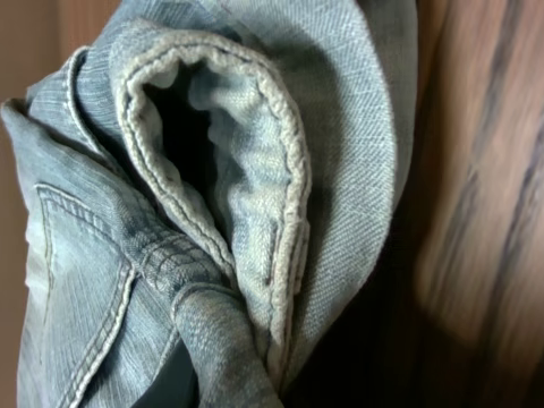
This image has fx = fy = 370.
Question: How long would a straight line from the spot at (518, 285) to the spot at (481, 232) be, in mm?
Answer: 11

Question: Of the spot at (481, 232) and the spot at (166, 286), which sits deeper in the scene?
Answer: spot at (166, 286)

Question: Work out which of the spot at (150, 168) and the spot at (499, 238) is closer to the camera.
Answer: spot at (499, 238)

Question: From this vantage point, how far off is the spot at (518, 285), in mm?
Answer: 69

